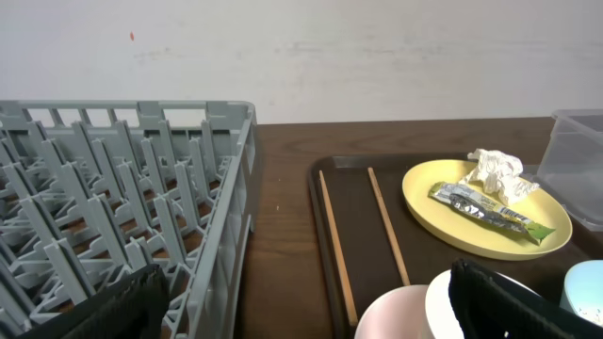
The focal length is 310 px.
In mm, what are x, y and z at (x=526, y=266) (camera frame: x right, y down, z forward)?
(227, 98, 309)

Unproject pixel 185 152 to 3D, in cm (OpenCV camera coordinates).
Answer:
(-17.9, -2.7, 45.9)

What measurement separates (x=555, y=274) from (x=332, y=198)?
0.245 metres

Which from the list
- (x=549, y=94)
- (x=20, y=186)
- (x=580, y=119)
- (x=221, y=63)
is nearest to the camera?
(x=20, y=186)

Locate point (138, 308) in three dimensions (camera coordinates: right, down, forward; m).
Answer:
(-0.043, 0.036, 0.080)

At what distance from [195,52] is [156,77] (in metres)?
0.087

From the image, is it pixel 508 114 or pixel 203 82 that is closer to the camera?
pixel 203 82

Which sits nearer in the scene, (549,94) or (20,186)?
(20,186)

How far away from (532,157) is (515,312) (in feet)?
1.825

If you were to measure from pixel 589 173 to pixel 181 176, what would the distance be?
1.533 ft

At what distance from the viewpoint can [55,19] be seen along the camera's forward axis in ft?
1.600

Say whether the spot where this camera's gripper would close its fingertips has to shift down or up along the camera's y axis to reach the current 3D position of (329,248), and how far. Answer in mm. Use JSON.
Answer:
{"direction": "down", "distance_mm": 49}

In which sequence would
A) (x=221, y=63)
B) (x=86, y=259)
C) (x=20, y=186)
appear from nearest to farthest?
(x=86, y=259) → (x=20, y=186) → (x=221, y=63)

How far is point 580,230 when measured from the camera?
0.347 metres

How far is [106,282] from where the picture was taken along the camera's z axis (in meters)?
0.269

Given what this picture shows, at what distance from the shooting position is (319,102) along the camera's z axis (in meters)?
0.601

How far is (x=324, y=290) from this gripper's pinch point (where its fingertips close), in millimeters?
204

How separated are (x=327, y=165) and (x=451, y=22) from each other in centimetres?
35.7

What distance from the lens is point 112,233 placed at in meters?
0.266

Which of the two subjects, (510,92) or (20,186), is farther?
(510,92)

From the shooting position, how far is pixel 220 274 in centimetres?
19.5

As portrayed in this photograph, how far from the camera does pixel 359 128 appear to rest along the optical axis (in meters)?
0.597

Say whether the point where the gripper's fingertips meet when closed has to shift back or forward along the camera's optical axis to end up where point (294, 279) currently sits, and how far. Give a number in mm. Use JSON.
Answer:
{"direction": "forward", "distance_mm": 198}

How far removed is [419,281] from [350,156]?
22.6 centimetres

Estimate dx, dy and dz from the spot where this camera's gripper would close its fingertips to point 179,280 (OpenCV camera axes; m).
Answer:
(-0.112, 0.067, 0.182)

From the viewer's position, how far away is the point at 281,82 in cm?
57.4

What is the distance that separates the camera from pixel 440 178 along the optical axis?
0.442 metres
